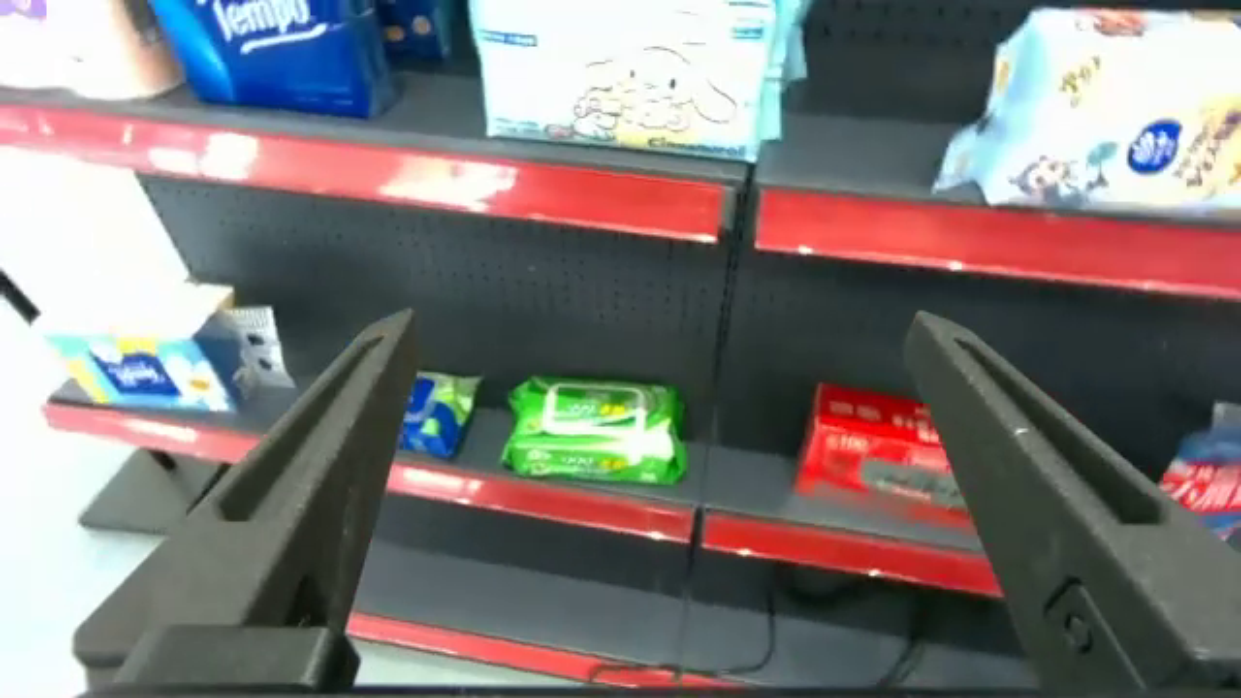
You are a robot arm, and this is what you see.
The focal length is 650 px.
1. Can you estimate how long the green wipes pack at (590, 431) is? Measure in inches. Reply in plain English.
Estimated 7.3 inches.
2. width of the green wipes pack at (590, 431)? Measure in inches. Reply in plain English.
Around 4.5 inches across.
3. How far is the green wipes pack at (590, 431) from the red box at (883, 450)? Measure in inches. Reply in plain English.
About 12.1 inches apart.
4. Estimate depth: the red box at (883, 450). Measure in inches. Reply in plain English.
About 26.1 inches from the camera.
